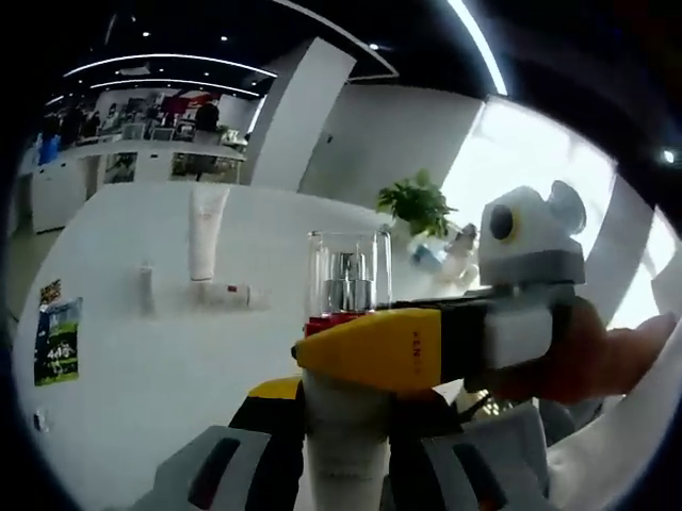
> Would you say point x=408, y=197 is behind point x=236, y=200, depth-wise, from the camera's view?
Yes
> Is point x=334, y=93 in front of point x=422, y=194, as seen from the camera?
No
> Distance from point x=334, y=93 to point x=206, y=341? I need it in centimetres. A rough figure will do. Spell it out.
Two hundred ninety-seven centimetres
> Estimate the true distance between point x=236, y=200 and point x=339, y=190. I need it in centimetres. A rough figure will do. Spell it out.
Two hundred forty-seven centimetres
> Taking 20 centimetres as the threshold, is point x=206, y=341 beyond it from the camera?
Yes
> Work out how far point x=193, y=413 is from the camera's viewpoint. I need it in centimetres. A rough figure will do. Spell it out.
Seventeen centimetres
